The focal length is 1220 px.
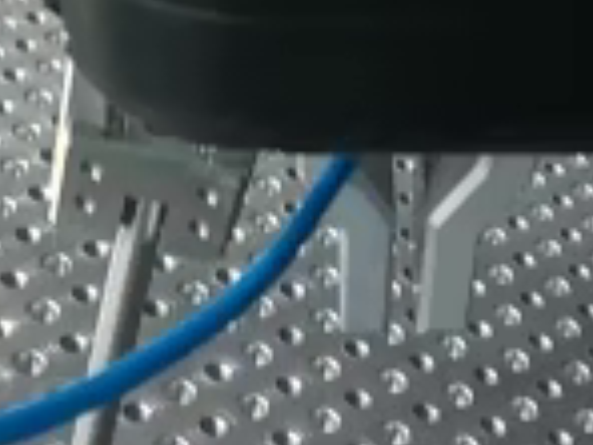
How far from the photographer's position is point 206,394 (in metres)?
0.33

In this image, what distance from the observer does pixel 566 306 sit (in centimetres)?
39.8

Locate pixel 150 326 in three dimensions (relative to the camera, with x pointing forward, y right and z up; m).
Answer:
(0.341, -0.041, -0.029)

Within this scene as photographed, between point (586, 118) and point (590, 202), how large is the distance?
0.37 metres

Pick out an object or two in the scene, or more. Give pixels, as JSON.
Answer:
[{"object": "blue cable", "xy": [54, 414]}]

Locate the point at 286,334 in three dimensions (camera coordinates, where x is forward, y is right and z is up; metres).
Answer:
(0.357, -0.003, -0.033)

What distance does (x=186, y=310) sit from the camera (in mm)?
350

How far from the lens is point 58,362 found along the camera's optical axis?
32.2 cm

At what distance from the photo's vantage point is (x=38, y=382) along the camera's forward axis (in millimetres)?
316

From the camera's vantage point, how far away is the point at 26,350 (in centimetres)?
32.3

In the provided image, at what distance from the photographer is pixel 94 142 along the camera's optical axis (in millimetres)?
193

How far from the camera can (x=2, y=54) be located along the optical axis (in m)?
0.43
